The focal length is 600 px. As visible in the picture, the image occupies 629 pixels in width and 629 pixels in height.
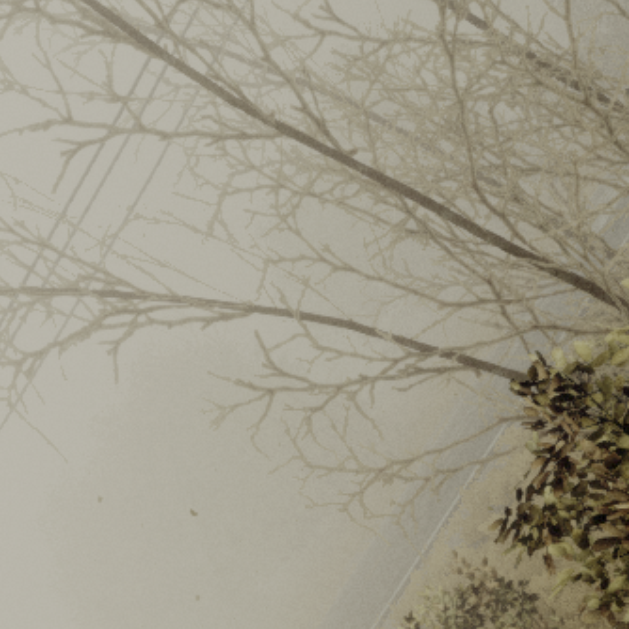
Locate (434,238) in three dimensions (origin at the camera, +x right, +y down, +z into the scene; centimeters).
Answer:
(113, -70, 633)

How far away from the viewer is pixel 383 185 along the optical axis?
21.0ft

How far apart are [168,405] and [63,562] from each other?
14258 millimetres

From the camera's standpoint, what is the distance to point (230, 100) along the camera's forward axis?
229 inches

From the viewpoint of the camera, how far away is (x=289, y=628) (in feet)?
96.8

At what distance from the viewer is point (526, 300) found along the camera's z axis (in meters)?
6.17

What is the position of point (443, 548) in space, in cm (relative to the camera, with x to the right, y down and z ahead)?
(305, 569, 1445)

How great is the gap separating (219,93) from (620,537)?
4.82 meters

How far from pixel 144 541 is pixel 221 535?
5703 mm

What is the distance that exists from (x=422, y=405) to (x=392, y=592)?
14.7 m

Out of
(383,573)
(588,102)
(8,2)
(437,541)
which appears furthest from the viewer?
(383,573)

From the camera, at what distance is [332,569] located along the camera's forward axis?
28.8m

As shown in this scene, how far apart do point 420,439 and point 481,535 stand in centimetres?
1311

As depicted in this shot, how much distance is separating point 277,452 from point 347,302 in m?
20.2

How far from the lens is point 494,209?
5.73m

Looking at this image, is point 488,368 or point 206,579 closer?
point 488,368

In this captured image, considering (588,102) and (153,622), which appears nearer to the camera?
(588,102)

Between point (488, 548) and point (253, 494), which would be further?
point (253, 494)

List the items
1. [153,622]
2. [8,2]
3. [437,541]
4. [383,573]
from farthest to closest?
[153,622], [383,573], [437,541], [8,2]
